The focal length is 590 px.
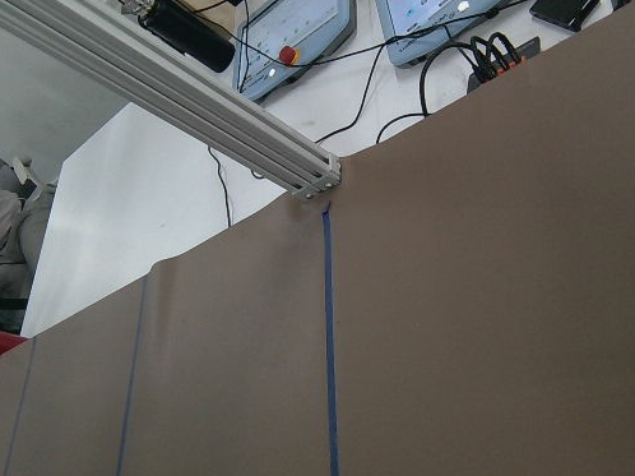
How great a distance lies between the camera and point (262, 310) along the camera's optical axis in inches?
27.98

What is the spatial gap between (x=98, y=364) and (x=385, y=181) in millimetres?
595

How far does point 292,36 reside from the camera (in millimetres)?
1048

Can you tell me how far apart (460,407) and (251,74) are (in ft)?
2.637

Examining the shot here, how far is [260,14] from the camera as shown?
3.828ft

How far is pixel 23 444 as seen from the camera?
105.2 centimetres

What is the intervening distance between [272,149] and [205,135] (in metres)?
0.071

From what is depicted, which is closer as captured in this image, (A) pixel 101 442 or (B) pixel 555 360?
(B) pixel 555 360

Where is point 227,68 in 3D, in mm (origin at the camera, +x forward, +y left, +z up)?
(1255, 189, 357)

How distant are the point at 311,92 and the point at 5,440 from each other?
85.8 centimetres

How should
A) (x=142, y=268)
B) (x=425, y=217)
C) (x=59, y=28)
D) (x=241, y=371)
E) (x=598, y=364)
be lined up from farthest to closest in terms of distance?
1. (x=142, y=268)
2. (x=241, y=371)
3. (x=425, y=217)
4. (x=59, y=28)
5. (x=598, y=364)

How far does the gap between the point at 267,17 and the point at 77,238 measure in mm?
755

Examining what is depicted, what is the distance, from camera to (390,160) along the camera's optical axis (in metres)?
0.644

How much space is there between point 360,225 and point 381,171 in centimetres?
6.4

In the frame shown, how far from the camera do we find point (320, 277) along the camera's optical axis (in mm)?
657

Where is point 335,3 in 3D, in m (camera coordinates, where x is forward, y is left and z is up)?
(0.986, -0.031, 0.389)

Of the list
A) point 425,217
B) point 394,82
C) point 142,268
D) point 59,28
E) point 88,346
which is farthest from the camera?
point 142,268

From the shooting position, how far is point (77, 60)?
20.51 inches

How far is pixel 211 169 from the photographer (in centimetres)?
114.7

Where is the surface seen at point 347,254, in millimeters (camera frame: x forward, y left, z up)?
(641, -33, -18)

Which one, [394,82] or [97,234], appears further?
[97,234]

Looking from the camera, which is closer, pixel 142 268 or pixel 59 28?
pixel 59 28

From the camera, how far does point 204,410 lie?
0.721 meters
